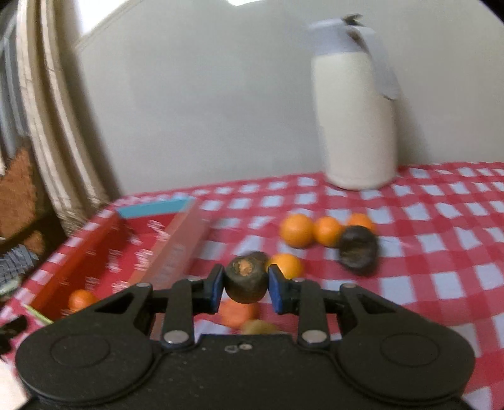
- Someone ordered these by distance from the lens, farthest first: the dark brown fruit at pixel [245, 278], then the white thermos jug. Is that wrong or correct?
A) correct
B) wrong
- B)
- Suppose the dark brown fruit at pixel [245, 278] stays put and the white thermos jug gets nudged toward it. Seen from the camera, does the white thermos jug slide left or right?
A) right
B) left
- B)
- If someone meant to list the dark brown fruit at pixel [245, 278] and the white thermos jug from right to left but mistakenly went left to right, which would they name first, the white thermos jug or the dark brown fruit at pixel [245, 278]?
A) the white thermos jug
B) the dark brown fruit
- B)
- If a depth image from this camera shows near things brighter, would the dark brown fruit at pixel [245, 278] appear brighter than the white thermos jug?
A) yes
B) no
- A)
